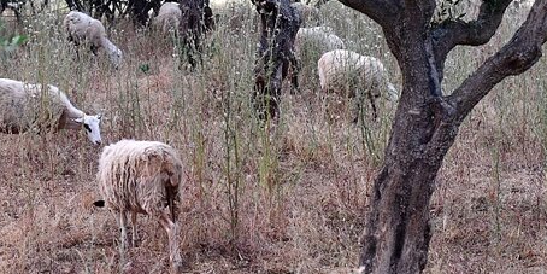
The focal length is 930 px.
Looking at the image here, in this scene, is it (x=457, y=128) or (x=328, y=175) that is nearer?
(x=457, y=128)

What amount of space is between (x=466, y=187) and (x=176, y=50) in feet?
9.17

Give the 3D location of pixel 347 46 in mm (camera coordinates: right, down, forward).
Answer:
(731, -897, 9338)

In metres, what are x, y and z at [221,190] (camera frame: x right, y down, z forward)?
(-0.38, 0.38, 6.71)

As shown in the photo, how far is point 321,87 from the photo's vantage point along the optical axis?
9.68 meters

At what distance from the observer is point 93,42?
44.7 feet

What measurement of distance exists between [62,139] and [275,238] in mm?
3421

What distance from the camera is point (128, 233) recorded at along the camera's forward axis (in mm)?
6232

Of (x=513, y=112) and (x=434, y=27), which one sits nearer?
(x=434, y=27)

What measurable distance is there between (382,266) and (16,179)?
13.2 ft

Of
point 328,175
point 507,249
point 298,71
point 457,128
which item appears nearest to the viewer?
point 457,128

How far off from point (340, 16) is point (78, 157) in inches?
217

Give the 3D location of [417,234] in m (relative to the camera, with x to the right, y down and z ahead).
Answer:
(0.71, 0.48, 4.73)

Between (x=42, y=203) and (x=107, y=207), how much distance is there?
0.83 m

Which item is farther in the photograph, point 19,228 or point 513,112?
point 513,112

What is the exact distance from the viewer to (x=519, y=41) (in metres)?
4.52

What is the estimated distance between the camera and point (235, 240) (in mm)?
6054

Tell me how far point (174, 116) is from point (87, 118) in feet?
3.69

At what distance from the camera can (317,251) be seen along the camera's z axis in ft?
19.9

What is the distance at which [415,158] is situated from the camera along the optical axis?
4.68m

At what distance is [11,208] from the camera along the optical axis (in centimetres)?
695

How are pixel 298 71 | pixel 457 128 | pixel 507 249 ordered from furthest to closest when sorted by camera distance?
pixel 298 71, pixel 507 249, pixel 457 128

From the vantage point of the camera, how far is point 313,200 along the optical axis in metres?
6.94
